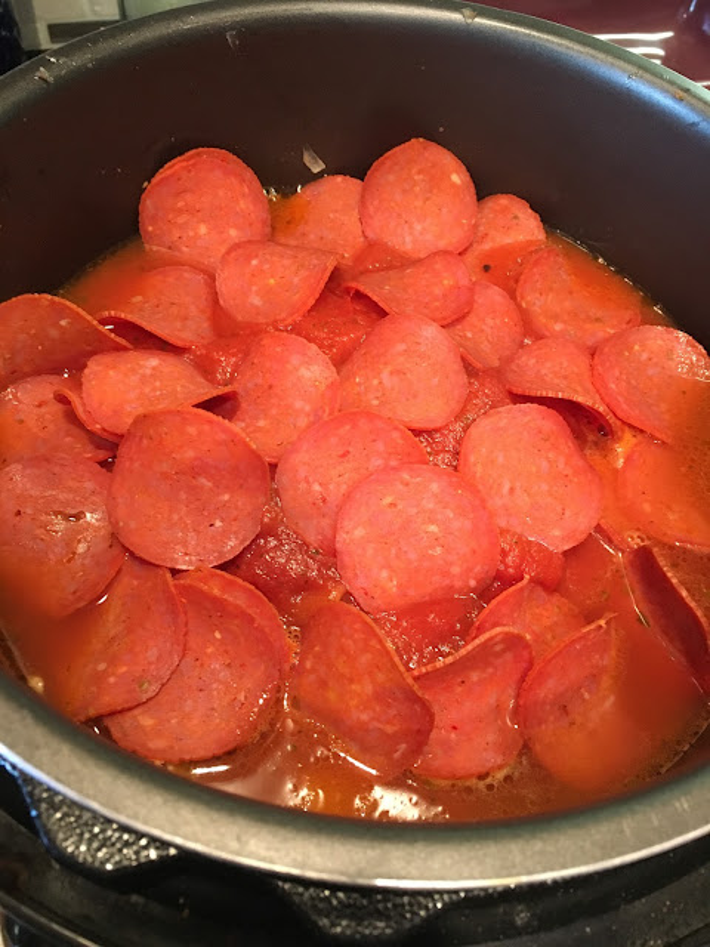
[request] Which is more close to camera, point 8,138 or point 59,745?
[reply] point 59,745
[request] how far away is the pepperoni slice near 608,706 from the camera in this shot
Measure in m. Digits only.
[reply] 0.294
[request] Tell me how far into the scene point 619,634 sits, measured from the camera. Measure in m. Digits only.
[reply] 0.306
[request] Relative to the camera, is the curled pepperoni slice near 206,687 nearer than point 401,209?
[reply] yes
